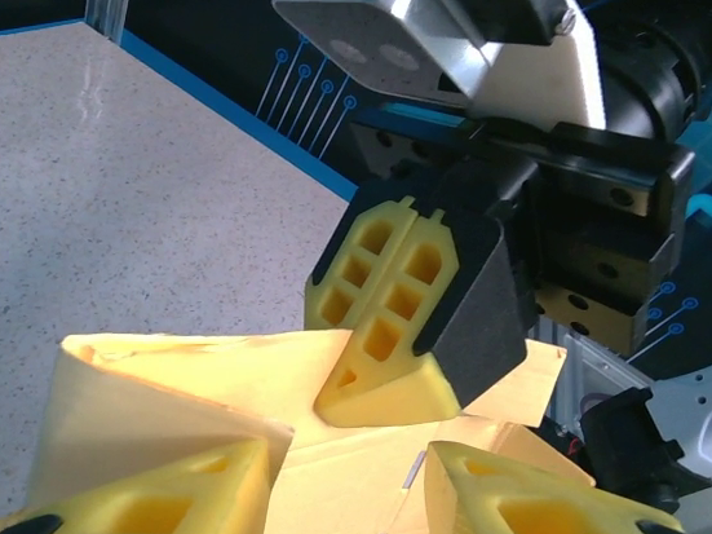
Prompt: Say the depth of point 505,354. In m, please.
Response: 0.15 metres

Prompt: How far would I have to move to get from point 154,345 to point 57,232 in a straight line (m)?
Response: 0.40 metres

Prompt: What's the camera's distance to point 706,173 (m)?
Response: 0.55 metres

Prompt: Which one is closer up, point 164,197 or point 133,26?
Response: point 164,197

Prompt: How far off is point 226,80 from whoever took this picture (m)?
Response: 0.72 metres

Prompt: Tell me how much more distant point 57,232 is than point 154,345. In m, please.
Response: 0.33 metres

